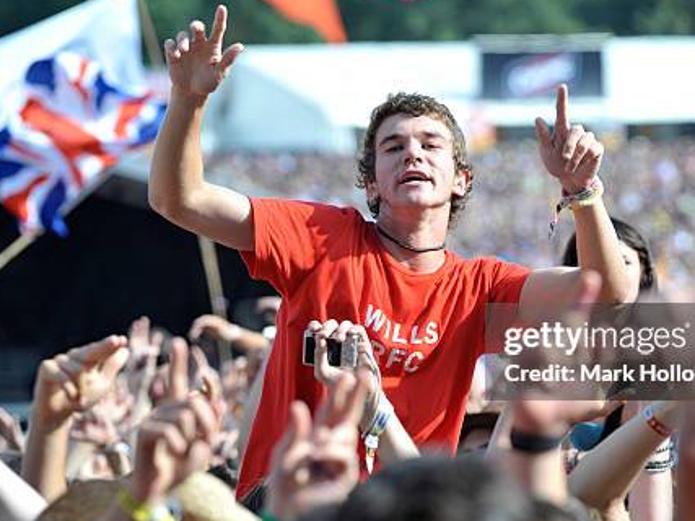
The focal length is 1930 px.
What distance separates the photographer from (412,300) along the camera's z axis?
3.86m

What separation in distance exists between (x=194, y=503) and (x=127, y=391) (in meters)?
3.89

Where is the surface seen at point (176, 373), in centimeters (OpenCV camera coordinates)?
(-29, 19, 324)

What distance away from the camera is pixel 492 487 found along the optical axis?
210 cm

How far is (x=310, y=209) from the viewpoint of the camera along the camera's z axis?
3.97 m

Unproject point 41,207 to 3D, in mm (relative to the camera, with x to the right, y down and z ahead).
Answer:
(-1507, -261, 9523)

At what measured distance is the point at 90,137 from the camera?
31.1ft

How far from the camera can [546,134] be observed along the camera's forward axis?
3.75 meters

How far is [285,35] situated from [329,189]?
2661cm

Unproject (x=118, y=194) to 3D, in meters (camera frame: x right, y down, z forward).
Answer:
(-1.48, -0.42, 12.44)

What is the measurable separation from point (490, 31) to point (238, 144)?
69.6ft

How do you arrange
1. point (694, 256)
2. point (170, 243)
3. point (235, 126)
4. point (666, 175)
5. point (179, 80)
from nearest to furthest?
point (179, 80), point (170, 243), point (694, 256), point (666, 175), point (235, 126)

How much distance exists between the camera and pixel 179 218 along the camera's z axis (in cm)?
385

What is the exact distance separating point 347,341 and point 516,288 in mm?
781

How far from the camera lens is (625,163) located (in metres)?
33.7

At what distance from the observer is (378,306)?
3825 mm

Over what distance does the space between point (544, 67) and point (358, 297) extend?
38.8m

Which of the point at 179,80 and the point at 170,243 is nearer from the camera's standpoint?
the point at 179,80

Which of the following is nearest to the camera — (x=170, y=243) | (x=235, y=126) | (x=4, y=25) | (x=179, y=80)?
(x=179, y=80)

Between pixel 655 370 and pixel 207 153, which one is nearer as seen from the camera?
pixel 655 370

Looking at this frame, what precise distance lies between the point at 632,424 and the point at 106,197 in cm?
967

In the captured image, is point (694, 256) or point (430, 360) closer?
point (430, 360)

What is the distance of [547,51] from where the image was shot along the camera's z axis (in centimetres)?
4277
